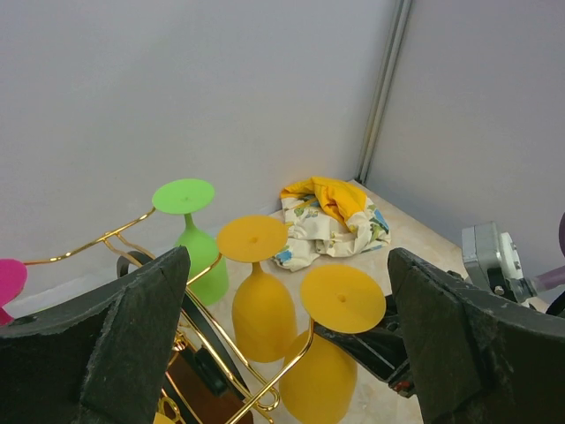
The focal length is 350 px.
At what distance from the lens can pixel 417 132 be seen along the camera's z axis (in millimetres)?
848

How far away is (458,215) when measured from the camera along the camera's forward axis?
83.2 centimetres

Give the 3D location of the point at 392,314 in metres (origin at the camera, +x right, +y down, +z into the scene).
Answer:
(0.090, 0.087, 0.295)

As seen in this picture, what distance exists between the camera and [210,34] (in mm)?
550

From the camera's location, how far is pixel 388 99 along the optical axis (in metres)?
0.882

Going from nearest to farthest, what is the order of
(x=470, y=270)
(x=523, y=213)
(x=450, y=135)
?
(x=470, y=270)
(x=523, y=213)
(x=450, y=135)

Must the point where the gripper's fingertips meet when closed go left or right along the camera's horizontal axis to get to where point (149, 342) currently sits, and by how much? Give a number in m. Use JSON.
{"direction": "left", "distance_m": 0.044}

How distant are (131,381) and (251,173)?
0.686 m

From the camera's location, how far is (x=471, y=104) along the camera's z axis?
0.726m

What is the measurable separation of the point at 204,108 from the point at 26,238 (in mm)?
356

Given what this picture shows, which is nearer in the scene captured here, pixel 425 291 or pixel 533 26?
pixel 425 291

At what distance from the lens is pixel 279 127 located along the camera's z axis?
0.749 m

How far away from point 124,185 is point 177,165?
3.84 inches

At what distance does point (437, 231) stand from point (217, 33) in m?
0.689

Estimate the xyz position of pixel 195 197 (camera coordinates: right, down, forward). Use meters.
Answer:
(-0.113, -0.019, 0.426)

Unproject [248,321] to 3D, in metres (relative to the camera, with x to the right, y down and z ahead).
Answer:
(-0.045, 0.126, 0.400)

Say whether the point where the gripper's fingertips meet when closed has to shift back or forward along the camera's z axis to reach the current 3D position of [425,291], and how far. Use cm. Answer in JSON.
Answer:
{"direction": "back", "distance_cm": 4.1}

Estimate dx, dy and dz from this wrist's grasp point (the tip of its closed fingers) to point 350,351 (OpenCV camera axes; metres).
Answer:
(0.056, 0.107, 0.163)

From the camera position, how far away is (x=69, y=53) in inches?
17.61

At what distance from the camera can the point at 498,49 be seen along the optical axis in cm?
65.8

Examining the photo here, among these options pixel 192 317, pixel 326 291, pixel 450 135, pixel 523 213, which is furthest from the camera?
pixel 450 135

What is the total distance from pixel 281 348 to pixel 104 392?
14.31 inches

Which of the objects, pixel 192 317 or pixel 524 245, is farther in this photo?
pixel 524 245

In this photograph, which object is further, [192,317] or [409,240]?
[409,240]

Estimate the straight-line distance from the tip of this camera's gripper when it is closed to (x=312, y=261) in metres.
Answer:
0.575

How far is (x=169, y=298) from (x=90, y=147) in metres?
0.497

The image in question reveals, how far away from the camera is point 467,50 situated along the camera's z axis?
0.700 metres
